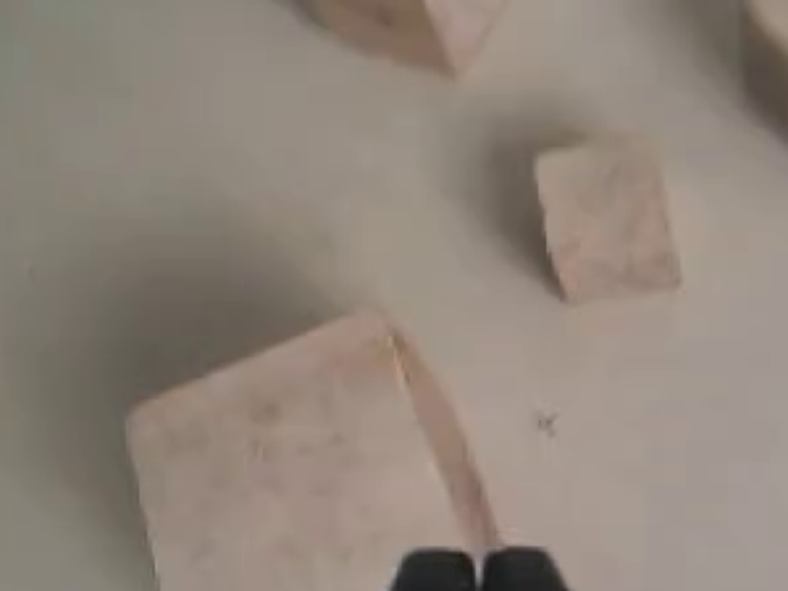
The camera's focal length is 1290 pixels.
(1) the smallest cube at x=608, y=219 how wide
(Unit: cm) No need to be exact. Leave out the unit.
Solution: 4
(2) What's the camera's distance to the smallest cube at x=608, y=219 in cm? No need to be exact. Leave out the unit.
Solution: 40
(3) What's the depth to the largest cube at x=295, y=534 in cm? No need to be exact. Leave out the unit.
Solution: 33
